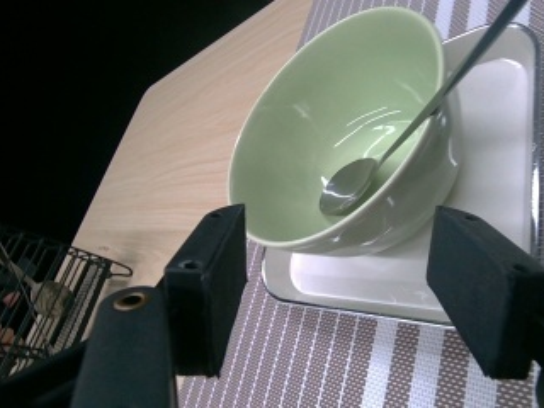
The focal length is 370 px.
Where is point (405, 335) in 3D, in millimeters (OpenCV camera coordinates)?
(61, 61, 165)

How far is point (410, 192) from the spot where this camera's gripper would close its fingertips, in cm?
3.9

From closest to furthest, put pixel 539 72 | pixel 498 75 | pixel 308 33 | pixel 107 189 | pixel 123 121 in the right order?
pixel 539 72 → pixel 498 75 → pixel 308 33 → pixel 107 189 → pixel 123 121

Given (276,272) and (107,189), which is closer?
(276,272)

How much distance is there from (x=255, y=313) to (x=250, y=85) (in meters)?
0.259

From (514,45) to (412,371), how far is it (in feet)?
0.535

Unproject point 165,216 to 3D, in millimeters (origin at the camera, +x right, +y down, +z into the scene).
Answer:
(-119, 14, 427)

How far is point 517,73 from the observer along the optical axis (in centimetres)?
17.3

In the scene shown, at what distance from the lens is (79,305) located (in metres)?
0.451

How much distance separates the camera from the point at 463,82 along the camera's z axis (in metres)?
0.195

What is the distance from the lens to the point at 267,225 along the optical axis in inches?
7.29

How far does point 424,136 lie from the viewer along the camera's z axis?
118 millimetres

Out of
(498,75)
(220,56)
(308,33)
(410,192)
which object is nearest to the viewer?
(410,192)

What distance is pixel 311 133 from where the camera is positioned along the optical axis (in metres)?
0.219

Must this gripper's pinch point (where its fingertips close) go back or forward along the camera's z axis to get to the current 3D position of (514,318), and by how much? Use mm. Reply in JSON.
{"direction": "back", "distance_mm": 46}

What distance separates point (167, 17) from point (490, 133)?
1512 millimetres

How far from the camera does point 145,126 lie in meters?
0.661

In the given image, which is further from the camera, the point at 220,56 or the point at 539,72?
the point at 220,56

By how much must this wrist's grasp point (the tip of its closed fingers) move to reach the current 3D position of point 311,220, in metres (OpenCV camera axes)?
(0.004, 0.002, 0.093)

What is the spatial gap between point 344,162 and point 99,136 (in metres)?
1.234

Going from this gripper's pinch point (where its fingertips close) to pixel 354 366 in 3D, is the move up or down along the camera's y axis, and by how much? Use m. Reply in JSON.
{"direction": "down", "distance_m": 0.073}

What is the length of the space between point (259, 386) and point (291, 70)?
0.184 meters

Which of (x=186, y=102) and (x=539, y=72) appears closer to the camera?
(x=539, y=72)

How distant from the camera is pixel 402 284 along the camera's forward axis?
174 millimetres

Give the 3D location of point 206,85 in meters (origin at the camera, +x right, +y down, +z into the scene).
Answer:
(-0.088, -0.162, 0.514)

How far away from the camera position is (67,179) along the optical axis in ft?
3.983

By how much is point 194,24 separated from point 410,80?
153.0 centimetres
